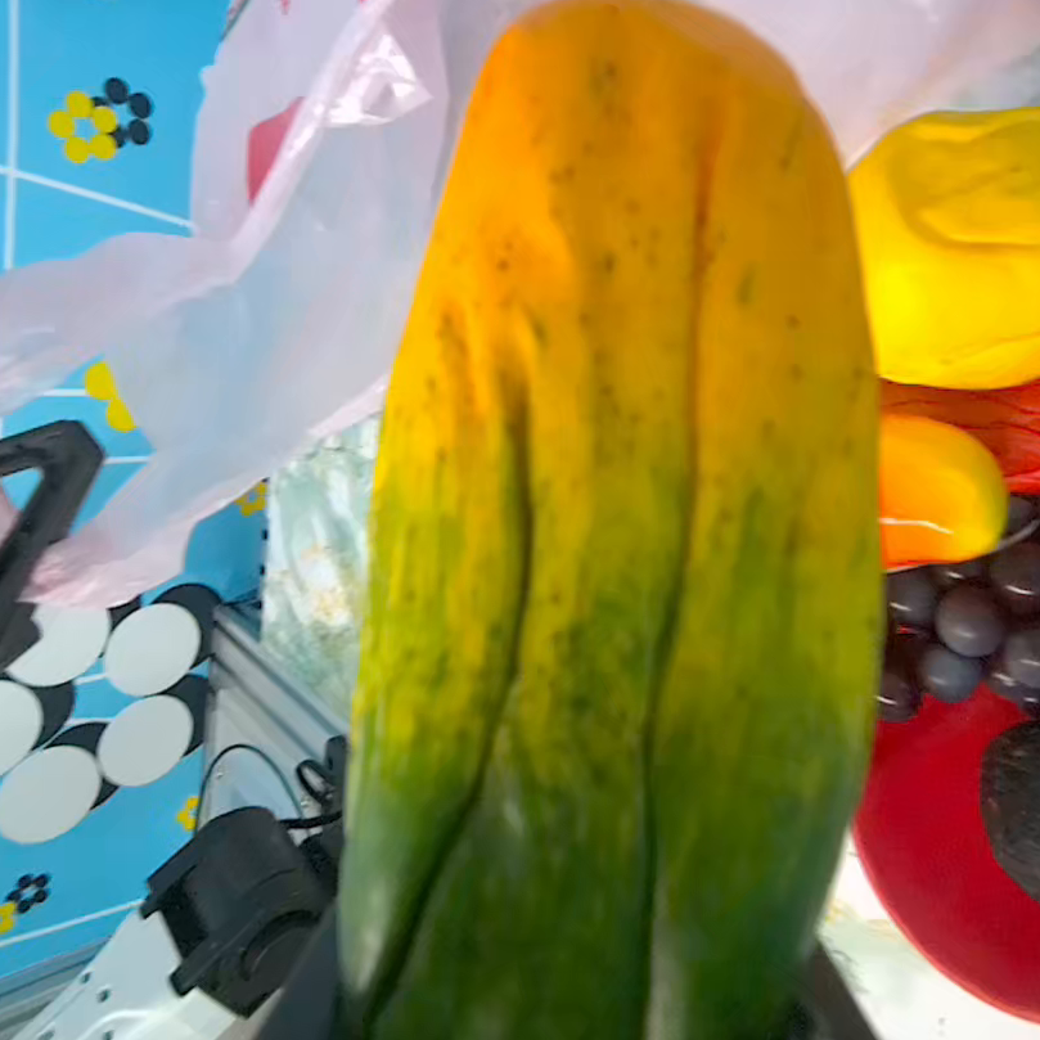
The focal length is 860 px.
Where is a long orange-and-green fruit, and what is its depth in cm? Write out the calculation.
Location: (617, 684)
Endpoints: (370, 597), (877, 643)
Size in the image = √((877 − 370)² + (643 − 597)²) = 509 px
Real size ≈ 4.0 cm
Distance from the camera = focal length × real size ÷ size in the image = 860 × 4.0 ÷ 509 = 6.8 cm
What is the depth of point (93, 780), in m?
0.720
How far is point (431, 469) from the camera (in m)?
0.066
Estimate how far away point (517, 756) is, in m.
0.062
